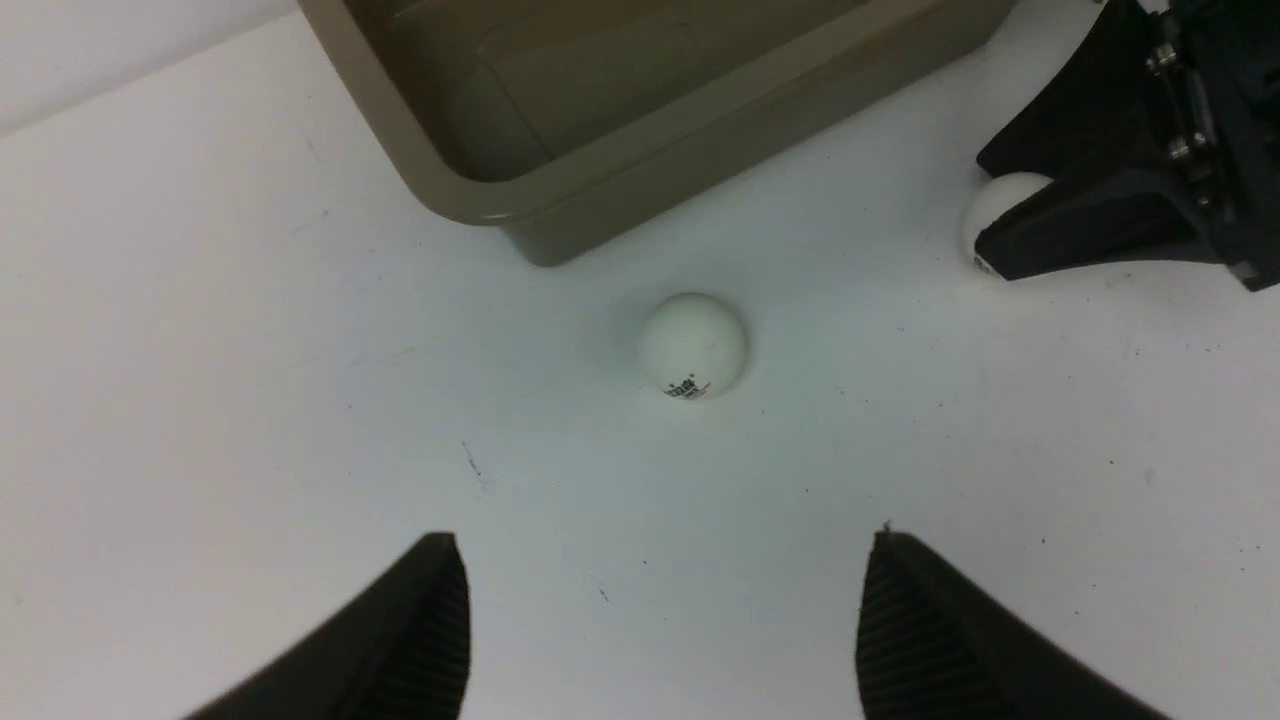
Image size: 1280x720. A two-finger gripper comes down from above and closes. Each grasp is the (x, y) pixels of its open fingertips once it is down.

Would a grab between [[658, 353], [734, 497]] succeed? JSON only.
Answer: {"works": false, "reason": "finger_hits_object"}

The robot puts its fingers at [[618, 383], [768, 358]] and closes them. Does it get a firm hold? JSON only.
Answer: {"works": true}

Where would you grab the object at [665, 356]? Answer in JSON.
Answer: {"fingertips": [[615, 365], [769, 365]]}

